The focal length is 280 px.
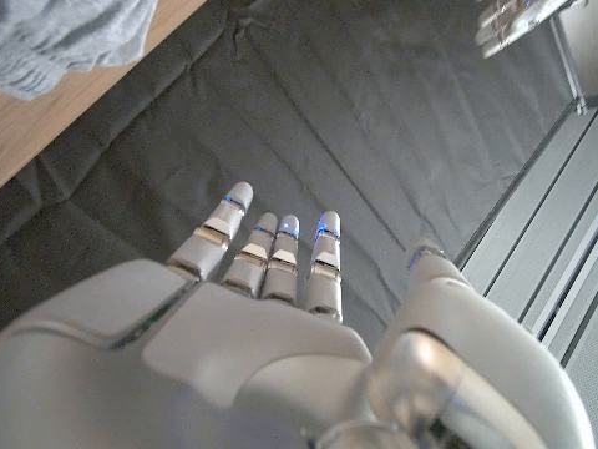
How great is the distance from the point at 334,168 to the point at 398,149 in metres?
0.176

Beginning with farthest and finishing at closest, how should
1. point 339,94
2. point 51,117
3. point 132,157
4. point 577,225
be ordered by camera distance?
point 577,225 → point 339,94 → point 132,157 → point 51,117

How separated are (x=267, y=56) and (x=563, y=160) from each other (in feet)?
6.923

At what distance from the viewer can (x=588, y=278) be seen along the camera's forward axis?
1411 mm

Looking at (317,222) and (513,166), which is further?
(513,166)

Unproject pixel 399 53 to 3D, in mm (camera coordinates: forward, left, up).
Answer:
(625, -226, 356)

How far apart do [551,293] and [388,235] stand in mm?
1472

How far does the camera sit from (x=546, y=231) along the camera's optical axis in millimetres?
1629

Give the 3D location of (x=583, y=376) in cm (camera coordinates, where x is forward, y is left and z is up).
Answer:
(128.5, -137.5, -67.6)

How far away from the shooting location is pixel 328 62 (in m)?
0.567

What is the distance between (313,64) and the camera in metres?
0.555

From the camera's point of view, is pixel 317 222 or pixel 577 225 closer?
pixel 317 222

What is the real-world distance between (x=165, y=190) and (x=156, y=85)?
15.6 centimetres

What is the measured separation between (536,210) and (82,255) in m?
2.255

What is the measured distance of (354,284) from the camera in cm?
65.2

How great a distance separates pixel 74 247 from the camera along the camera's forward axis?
44.1 cm

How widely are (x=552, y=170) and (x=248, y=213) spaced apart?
6.879 ft

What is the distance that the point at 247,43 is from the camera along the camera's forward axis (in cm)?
50.4

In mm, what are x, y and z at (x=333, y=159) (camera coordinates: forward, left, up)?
(592, -74, 129)

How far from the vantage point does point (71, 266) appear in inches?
17.45

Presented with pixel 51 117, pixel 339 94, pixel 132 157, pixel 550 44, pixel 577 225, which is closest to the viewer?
pixel 51 117

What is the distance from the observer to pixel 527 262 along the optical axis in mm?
1627
